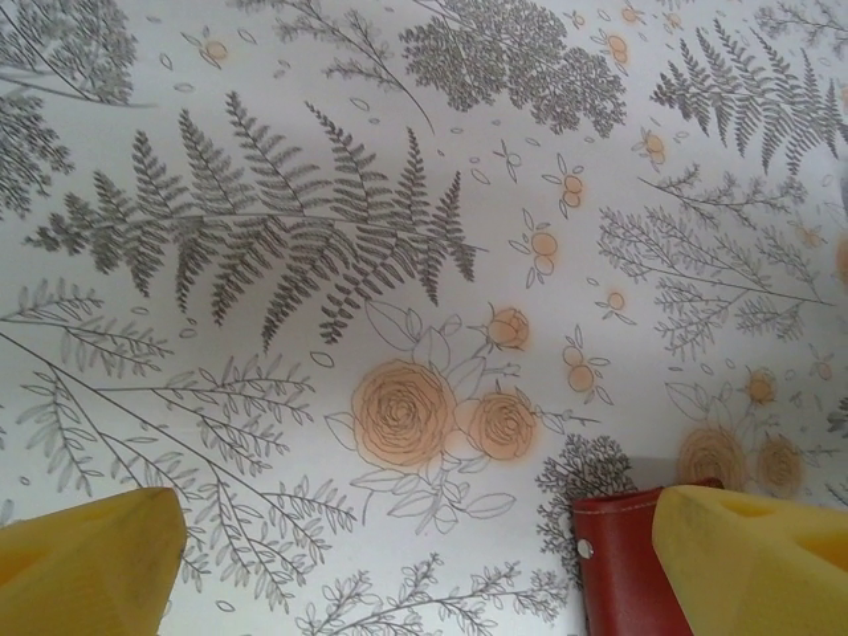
If the end effector wanted to touch the wallet, how should it shift along each of its own axes?
Answer: Right: 7.0 cm, down: 9.8 cm, forward: 5.3 cm
